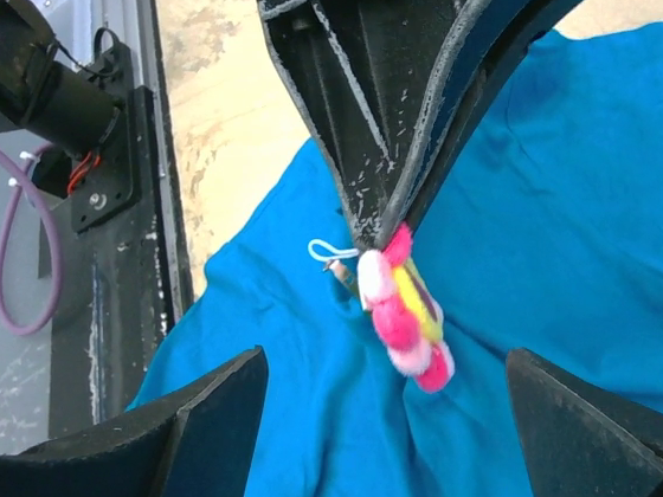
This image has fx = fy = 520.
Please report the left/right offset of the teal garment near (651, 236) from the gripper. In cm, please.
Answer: 12.6 cm to the right
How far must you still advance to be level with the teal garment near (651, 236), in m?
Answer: 0.091 m
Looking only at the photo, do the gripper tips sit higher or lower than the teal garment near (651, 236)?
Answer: lower
